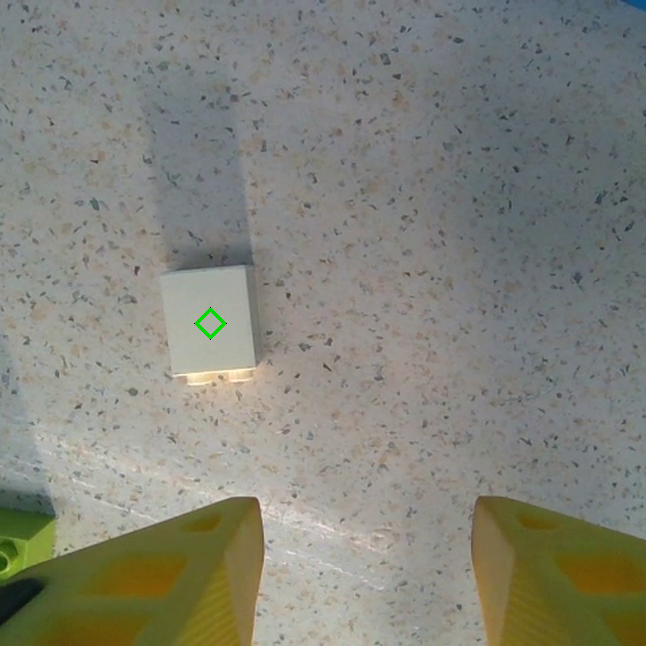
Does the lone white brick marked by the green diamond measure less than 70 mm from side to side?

Yes.

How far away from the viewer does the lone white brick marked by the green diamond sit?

About 191 mm.

